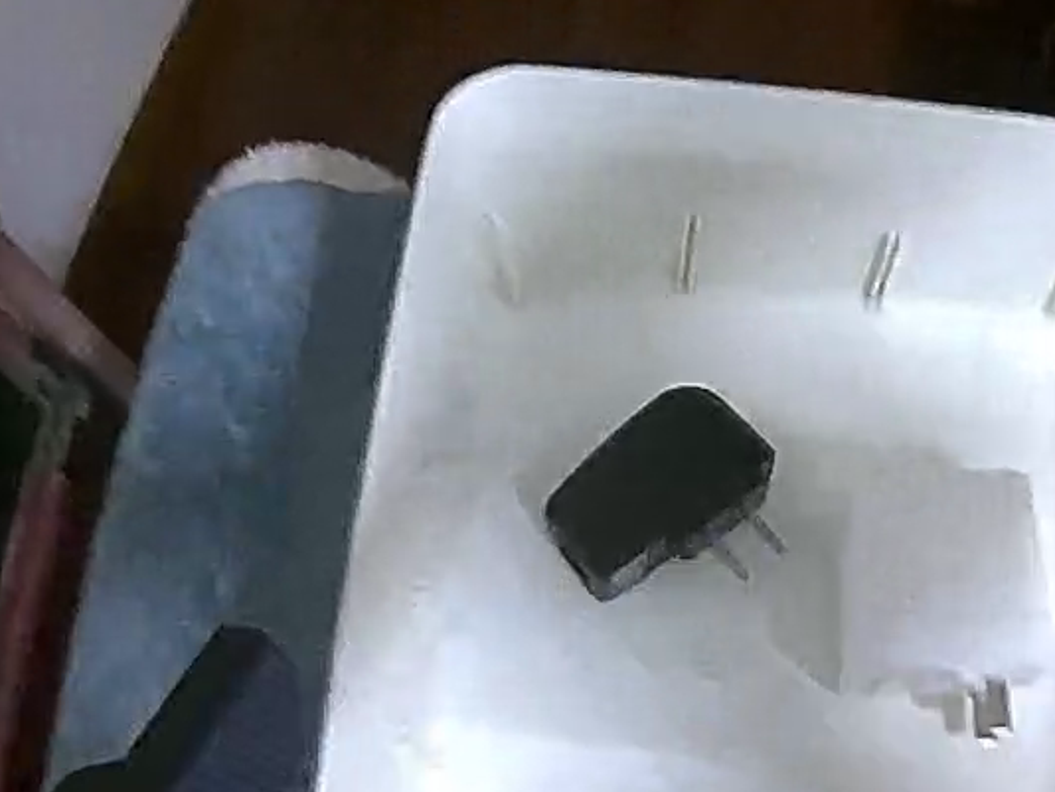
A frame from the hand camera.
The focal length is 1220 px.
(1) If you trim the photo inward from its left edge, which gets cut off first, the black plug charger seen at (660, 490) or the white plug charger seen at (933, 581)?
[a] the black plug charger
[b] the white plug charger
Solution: a
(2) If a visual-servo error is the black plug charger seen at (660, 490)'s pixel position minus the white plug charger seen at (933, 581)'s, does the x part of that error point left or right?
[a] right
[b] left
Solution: b
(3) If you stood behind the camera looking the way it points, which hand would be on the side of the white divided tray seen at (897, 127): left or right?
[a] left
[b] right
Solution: b
